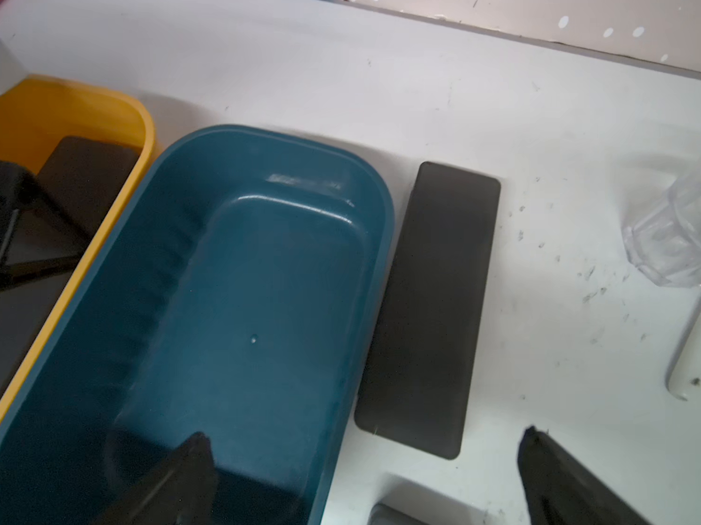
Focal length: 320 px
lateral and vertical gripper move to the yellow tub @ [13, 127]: Left 28.2 cm, up 6.8 cm.
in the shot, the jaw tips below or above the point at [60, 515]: Above.
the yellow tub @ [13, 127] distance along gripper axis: 20.7 cm.
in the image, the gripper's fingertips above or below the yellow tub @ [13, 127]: Below.
